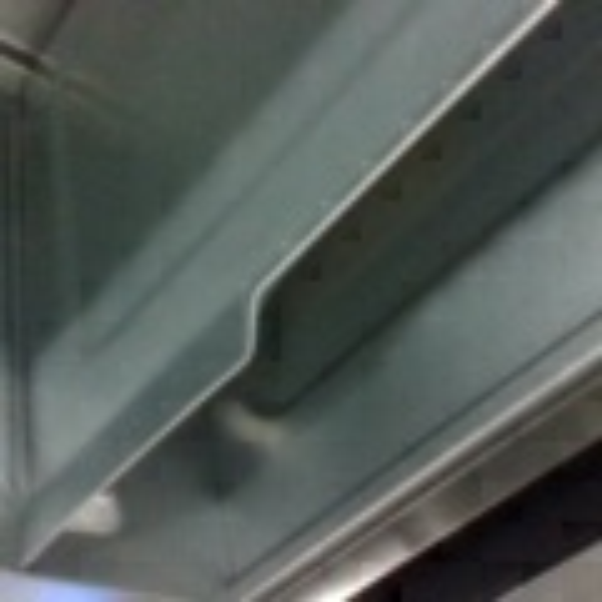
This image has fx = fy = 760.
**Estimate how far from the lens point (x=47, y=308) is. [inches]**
I'd estimate 8.6 in.

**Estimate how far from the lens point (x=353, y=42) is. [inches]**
I'd estimate 5.9 in.

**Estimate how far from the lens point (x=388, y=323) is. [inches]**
I'd estimate 7.9 in.

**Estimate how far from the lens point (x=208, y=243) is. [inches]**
I'd estimate 6.6 in.

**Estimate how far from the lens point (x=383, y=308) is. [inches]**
I'd estimate 8.0 in.

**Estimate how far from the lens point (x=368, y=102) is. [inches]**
I'd estimate 5.6 in.

